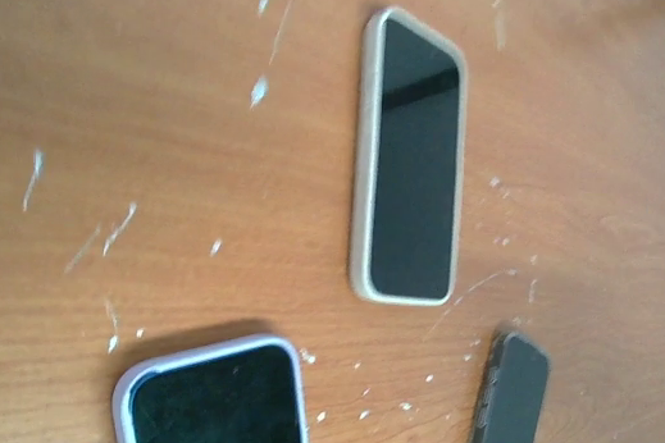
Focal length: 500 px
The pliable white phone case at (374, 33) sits 0.250 m from the camera.
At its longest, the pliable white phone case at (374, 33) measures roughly 0.154 m.
